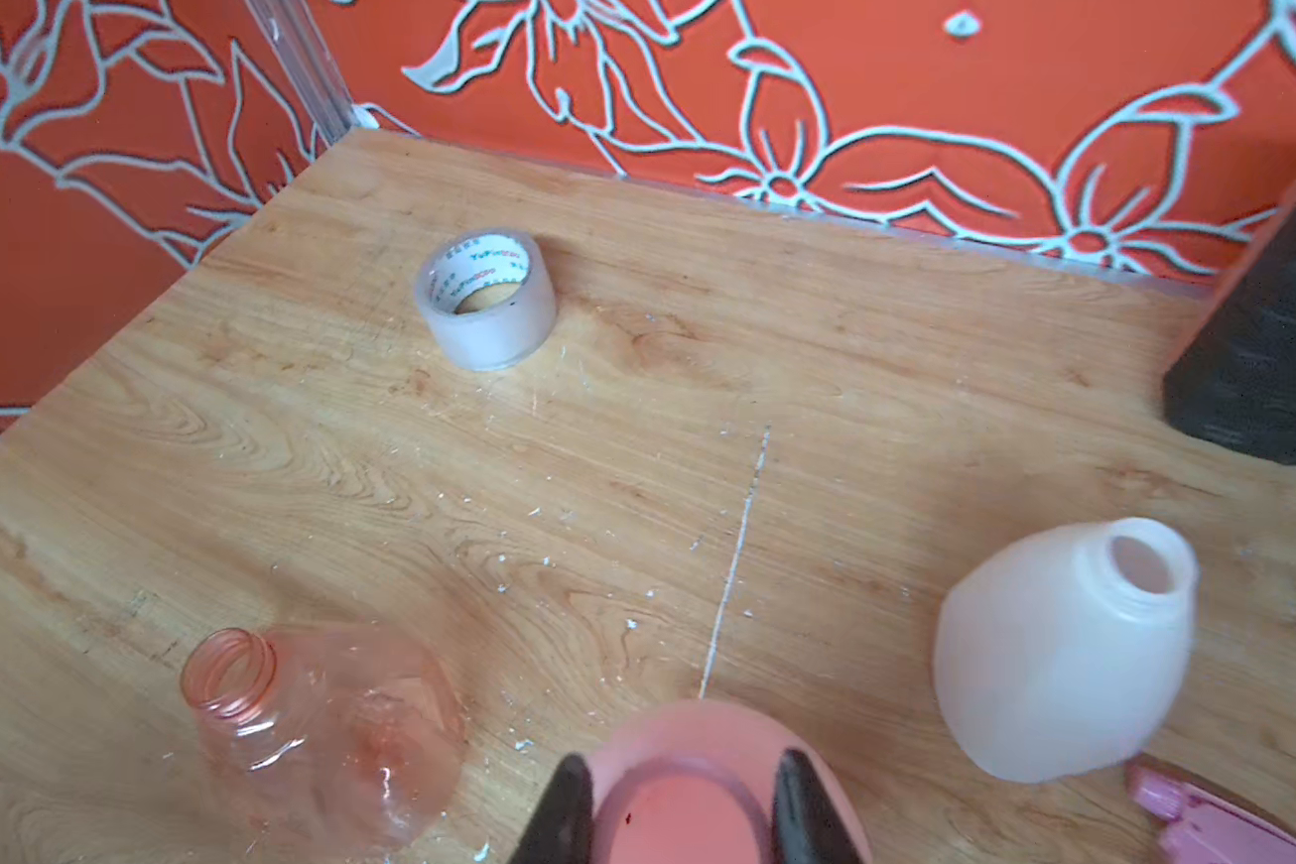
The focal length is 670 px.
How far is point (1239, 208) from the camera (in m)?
0.427
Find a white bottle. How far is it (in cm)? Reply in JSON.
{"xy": [1067, 625], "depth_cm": 21.8}
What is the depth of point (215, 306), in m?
0.562
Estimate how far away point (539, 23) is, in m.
0.555
